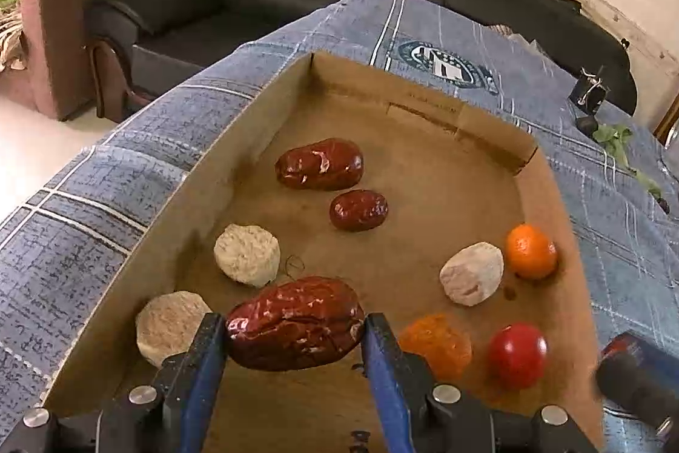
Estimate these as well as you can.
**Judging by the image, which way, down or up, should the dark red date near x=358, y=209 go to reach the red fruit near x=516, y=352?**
Down.

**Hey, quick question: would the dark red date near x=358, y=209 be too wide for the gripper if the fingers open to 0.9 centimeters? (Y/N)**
Y.

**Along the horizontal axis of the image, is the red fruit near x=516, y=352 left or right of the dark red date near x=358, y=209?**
Right.

